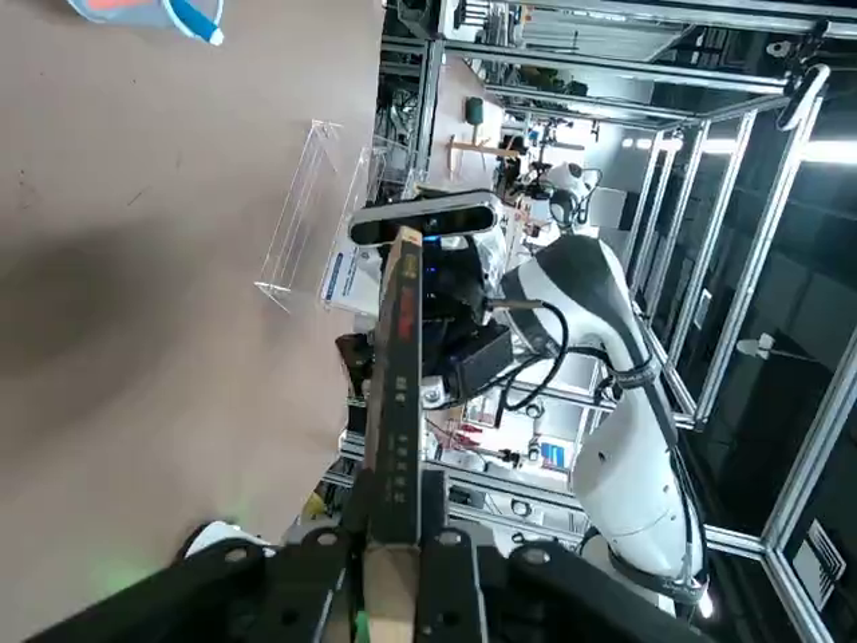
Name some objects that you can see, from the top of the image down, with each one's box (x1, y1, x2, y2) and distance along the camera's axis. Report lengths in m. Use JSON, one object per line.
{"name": "clear acrylic box", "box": [256, 121, 418, 315], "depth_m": 1.024}
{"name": "clear plastic container", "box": [256, 121, 366, 311], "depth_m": 1.006}

